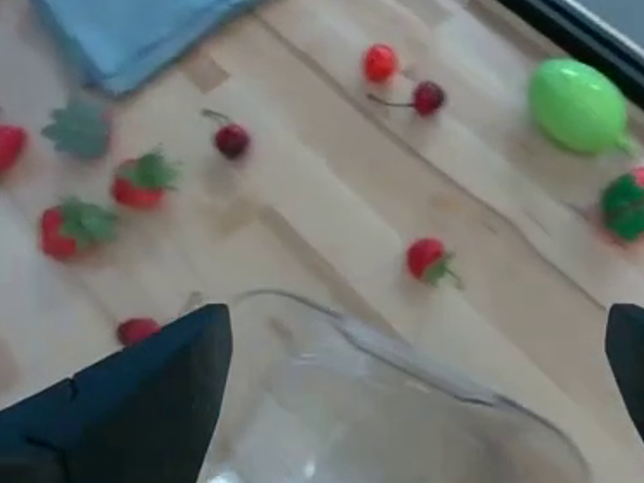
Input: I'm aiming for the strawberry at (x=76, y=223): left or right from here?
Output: left
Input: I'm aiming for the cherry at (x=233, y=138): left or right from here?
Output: left
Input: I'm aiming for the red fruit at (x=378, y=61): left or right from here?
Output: left
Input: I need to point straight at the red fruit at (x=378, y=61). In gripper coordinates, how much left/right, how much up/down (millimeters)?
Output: left 13 and up 29
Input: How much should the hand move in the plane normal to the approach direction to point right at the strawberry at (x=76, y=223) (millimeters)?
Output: left 200 and down 61
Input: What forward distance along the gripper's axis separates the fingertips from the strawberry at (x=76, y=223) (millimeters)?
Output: 230
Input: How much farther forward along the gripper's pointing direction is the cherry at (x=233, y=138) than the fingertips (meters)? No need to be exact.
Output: 0.27
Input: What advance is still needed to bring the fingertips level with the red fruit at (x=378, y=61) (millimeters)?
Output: 305
